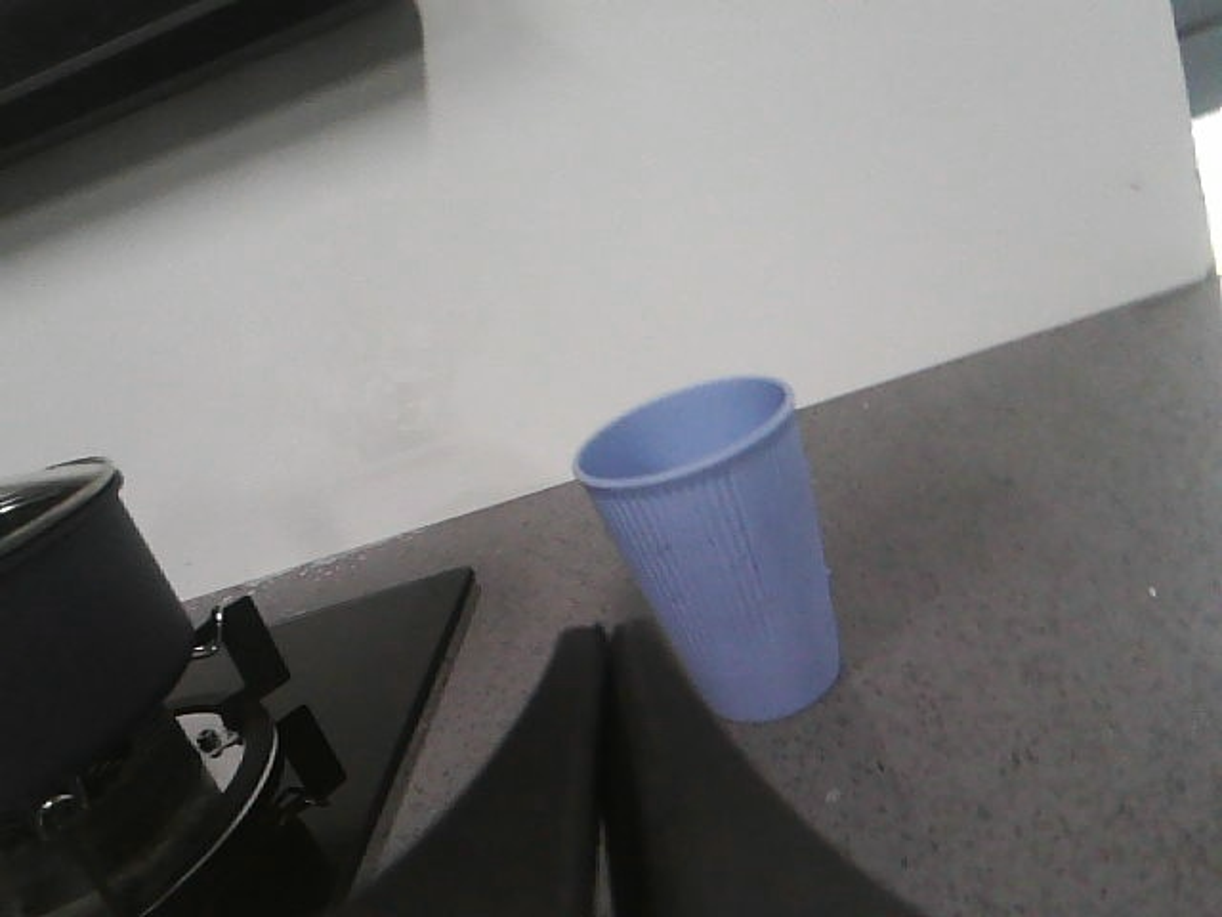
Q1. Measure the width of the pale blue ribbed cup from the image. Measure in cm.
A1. Somewhere near 6.5 cm.

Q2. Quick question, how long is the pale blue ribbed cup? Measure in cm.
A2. That's around 12.2 cm.

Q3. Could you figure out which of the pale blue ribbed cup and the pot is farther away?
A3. My answer is the pot.

